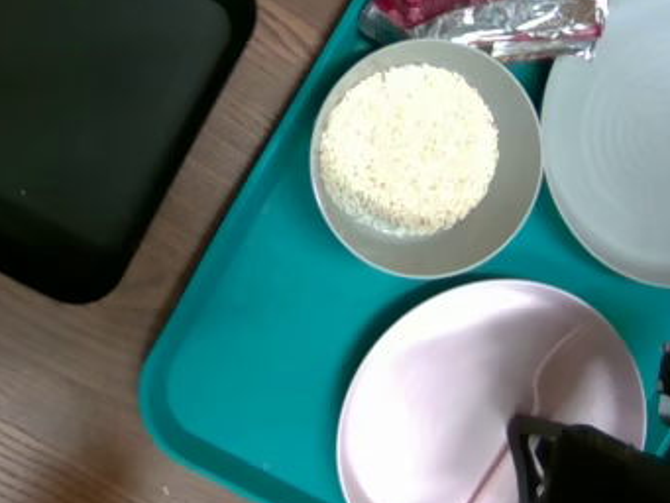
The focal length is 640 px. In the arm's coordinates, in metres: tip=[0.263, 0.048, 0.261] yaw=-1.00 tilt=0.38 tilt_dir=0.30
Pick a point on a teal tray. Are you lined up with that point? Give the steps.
Teal tray: at (283, 313)
Going straight down, the gripper lands at: (196, 239)
Error right in the picture ~ 0.050 m
Error up in the picture ~ -0.043 m
Picture right, in the arm's axes = (cos(yaw), sin(yaw)) = (cos(-1.00), sin(-1.00)) = (0.540, -0.841)
Picture up, in the arm's axes = (-sin(yaw), cos(yaw)) = (0.841, 0.540)
Move = error right * picture right + error up * picture up = 0.050 * (0.540, -0.841) + (-0.043) * (0.841, 0.540) = (-0.009, -0.065) m
New position = tip + move = (0.263, 0.048) + (-0.009, -0.065) = (0.254, -0.017) m
Length of the move = sqrt((-0.009)**2 + (-0.065)**2) = 0.066 m
Lined up (within 0.02 m)? 0.066 >= 0.02, so no
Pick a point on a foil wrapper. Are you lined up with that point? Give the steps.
Foil wrapper: at (543, 24)
Going straight down, the gripper lands at: (196, 239)
Error right in the picture ~ 0.174 m
Error up in the picture ~ 0.115 m
Picture right, in the arm's axes = (cos(yaw), sin(yaw)) = (cos(-1.00), sin(-1.00)) = (0.540, -0.841)
Picture up, in the arm's axes = (-sin(yaw), cos(yaw)) = (0.841, 0.540)
Move = error right * picture right + error up * picture up = 0.174 * (0.540, -0.841) + 0.115 * (0.841, 0.540) = (0.191, -0.084) m
New position = tip + move = (0.263, 0.048) + (0.191, -0.084) = (0.454, -0.036) m
Length of the move = sqrt(0.191**2 + (-0.084)**2) = 0.209 m
Lined up (within 0.02 m)? 0.209 >= 0.02, so no
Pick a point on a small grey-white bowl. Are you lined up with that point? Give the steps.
Small grey-white bowl: at (437, 254)
Going straight down, the gripper lands at: (196, 239)
Error right in the picture ~ 0.133 m
Error up in the picture ~ -0.006 m
Picture right, in the arm's axes = (cos(yaw), sin(yaw)) = (cos(-1.00), sin(-1.00)) = (0.540, -0.841)
Picture up, in the arm's axes = (-sin(yaw), cos(yaw)) = (0.841, 0.540)
Move = error right * picture right + error up * picture up = 0.133 * (0.540, -0.841) + (-0.006) * (0.841, 0.540) = (0.067, -0.115) m
New position = tip + move = (0.263, 0.048) + (0.067, -0.115) = (0.330, -0.067) m
Length of the move = sqrt(0.067**2 + (-0.115)**2) = 0.133 m
Lined up (within 0.02 m)? 0.133 >= 0.02, so no
